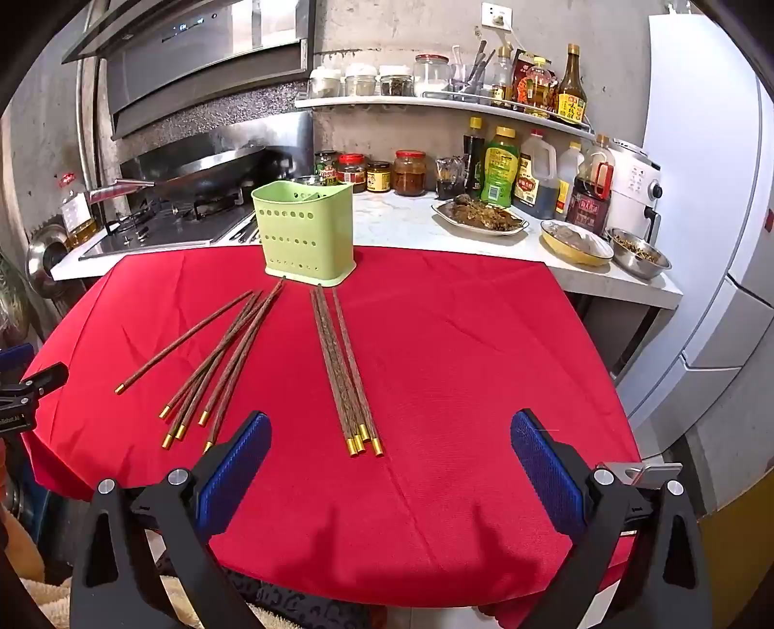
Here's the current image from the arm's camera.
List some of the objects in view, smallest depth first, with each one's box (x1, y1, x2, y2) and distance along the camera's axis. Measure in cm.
brown wooden chopstick: [333, 288, 384, 456]; 25.4 cm
brown wooden chopstick: [175, 291, 261, 440]; 27.3 cm
brown wooden chopstick: [199, 280, 283, 426]; 34.8 cm
green plastic basket: [252, 180, 355, 286]; 37.7 cm
yellow bowl: [541, 220, 613, 266]; 51.4 cm
plate of food: [541, 220, 613, 266]; 53.0 cm
glass jar: [379, 65, 414, 96]; 55.9 cm
glass jar: [344, 63, 377, 96]; 55.9 cm
glass jar: [308, 66, 341, 98]; 56.3 cm
plate of food: [432, 194, 528, 236]; 61.6 cm
black gas stove: [79, 192, 253, 259]; 67.5 cm
green bottle: [480, 127, 520, 208]; 69.9 cm
glass jar: [393, 150, 426, 196]; 73.3 cm
glass jar: [314, 150, 340, 185]; 75.4 cm
glass jar: [337, 153, 366, 194]; 75.7 cm
glass jar: [367, 161, 391, 193]; 77.3 cm

